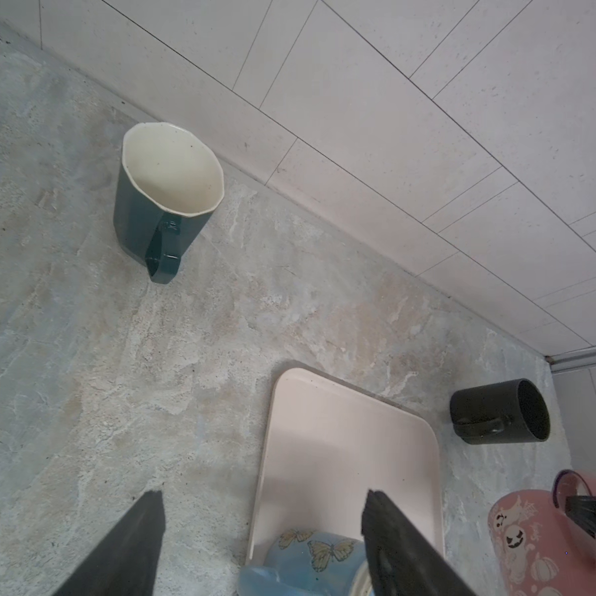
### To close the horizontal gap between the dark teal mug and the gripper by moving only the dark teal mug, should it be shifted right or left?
Right

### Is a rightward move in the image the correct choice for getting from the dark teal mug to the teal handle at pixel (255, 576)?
Yes

